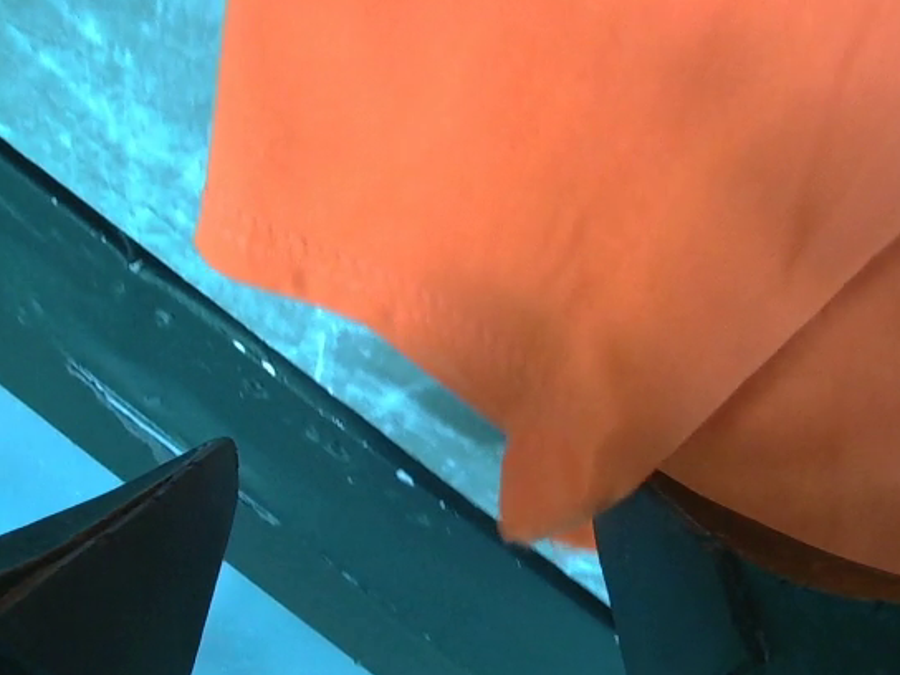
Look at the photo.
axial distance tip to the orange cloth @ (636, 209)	0.6in
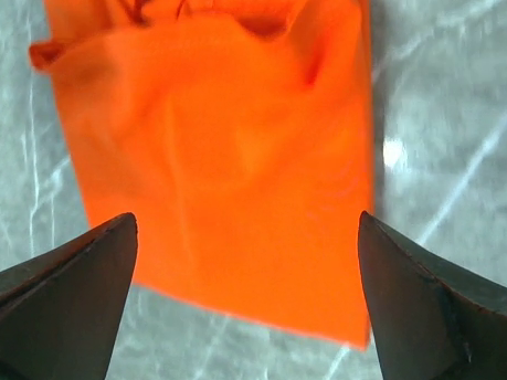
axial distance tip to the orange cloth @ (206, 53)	3.5in
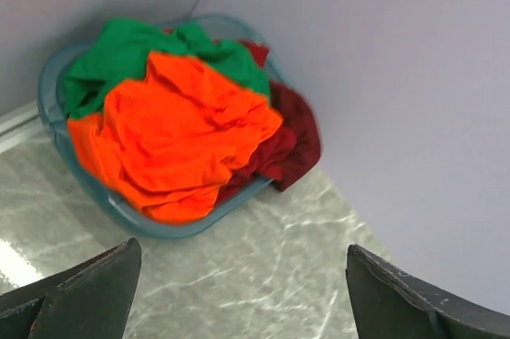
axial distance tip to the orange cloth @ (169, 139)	9.4in
